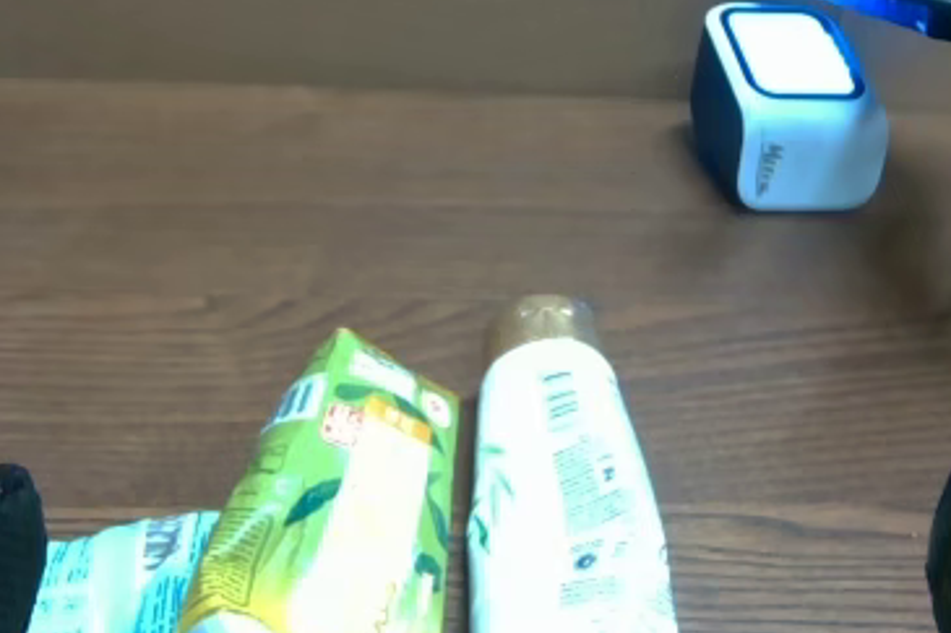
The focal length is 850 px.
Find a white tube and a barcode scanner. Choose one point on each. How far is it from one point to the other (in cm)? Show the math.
White tube: pixel (553, 501), depth: about 25.8 cm
Barcode scanner: pixel (790, 108), depth: about 47.8 cm
Gap across the image: about 21.5 cm
Depth gap = 47.8 - 25.8 = 22.0 cm
Distance = sqrt(gap across the image^2 + depth gap^2) = sqrt(21.5^2 + 22.0^2) = 30.8 cm
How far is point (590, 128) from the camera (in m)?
0.583
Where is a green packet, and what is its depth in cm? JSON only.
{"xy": [340, 511], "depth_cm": 24.2}
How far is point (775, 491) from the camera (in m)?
0.318
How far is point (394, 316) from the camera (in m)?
0.394
